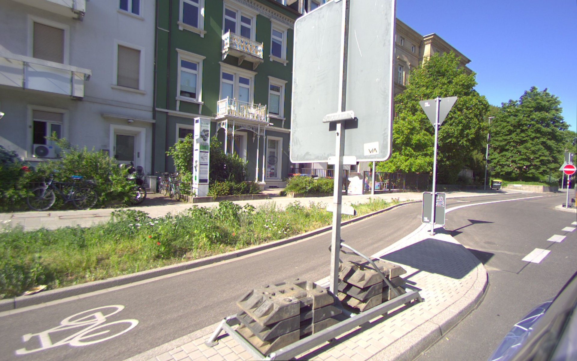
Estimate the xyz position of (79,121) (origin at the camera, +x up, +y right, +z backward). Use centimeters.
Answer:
(243, -936, -1359)

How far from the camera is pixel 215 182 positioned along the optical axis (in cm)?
1334

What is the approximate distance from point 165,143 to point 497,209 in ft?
57.5

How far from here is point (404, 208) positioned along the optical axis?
13251mm

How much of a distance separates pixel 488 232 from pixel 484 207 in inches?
350

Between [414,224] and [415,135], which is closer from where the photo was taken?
[414,224]

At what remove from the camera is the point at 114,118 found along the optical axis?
14498 millimetres

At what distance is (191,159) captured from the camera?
13776 millimetres

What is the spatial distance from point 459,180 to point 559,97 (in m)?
27.1

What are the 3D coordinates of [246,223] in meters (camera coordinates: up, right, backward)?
(-1.08, -0.92, -7.28)

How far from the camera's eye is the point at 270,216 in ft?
27.1

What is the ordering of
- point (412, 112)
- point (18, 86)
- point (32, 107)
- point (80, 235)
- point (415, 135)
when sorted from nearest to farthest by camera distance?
1. point (80, 235)
2. point (18, 86)
3. point (32, 107)
4. point (415, 135)
5. point (412, 112)

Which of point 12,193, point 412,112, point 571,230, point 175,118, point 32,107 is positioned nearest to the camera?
point 12,193

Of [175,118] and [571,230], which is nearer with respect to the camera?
[571,230]

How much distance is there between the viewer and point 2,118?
12.0 m

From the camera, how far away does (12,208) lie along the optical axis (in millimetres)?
8583

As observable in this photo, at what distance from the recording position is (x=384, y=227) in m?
8.41

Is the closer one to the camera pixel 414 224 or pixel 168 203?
pixel 414 224

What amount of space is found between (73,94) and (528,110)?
54.2 meters

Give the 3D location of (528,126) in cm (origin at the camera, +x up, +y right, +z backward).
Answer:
(694, 3489, -4273)

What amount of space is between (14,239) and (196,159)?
25.5 ft

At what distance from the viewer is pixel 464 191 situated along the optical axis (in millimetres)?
28306

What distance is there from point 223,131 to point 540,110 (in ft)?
156
